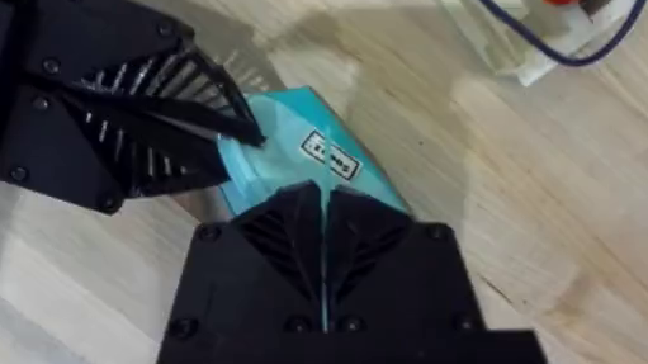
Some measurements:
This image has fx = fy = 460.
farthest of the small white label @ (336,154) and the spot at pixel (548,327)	spot at pixel (548,327)
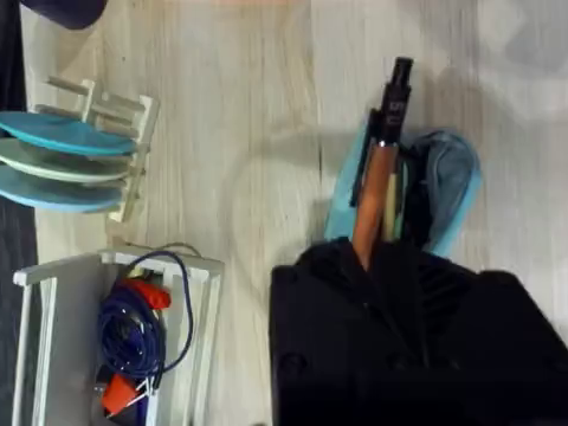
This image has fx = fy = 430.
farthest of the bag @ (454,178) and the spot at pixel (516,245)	spot at pixel (516,245)
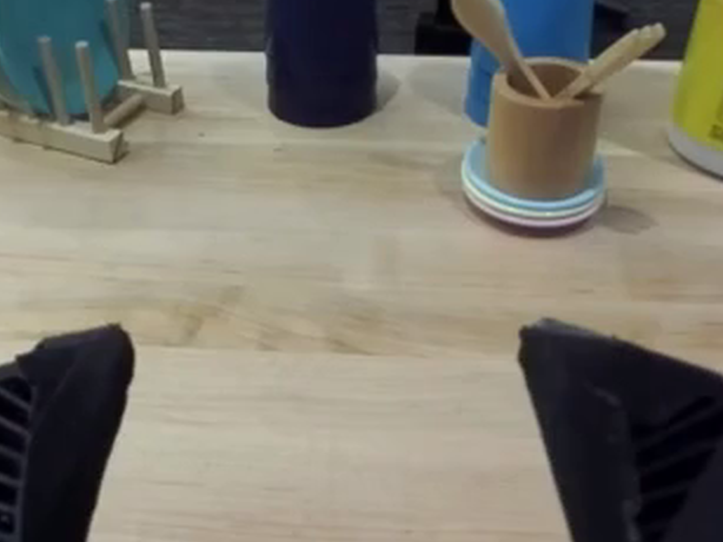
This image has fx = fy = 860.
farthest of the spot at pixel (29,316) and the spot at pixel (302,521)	spot at pixel (29,316)
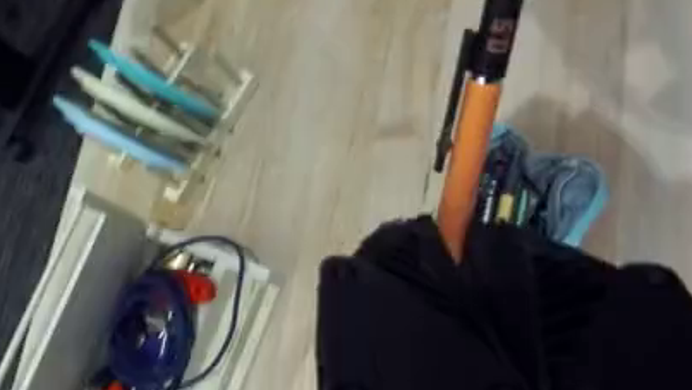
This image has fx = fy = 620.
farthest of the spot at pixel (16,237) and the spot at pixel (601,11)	spot at pixel (16,237)
